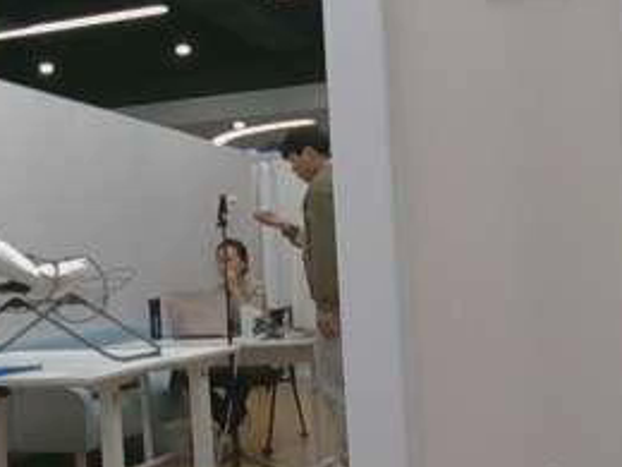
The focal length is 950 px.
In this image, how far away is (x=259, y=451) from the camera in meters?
5.013

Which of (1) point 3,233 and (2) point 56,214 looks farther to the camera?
(2) point 56,214

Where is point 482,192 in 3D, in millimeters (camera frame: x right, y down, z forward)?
(142, -33, 805)

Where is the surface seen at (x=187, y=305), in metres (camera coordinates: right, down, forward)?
(-0.607, 0.351, 4.577)

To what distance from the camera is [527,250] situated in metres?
0.792

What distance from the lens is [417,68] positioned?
0.824 metres

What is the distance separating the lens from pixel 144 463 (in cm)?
473.9

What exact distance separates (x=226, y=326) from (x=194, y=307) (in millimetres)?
207

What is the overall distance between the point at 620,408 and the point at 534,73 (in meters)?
0.282

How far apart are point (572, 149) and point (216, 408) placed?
4.242 meters

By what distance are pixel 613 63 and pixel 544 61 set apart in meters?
0.054

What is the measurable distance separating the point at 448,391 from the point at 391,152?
0.693 ft

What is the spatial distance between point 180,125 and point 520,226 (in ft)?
20.331

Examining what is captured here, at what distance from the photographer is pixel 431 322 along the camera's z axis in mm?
814

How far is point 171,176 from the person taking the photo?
6.170 meters

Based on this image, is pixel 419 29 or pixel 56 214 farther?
pixel 56 214

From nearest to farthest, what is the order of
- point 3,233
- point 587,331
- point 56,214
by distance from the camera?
point 587,331, point 3,233, point 56,214

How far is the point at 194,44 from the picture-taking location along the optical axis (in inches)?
271.50

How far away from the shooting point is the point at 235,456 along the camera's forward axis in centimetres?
468.4

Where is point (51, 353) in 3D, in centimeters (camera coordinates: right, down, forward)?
(-100.0, 46.0, 358.2)

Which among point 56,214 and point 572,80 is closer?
point 572,80

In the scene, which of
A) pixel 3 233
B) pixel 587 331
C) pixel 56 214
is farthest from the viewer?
pixel 56 214

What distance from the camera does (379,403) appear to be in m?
0.814
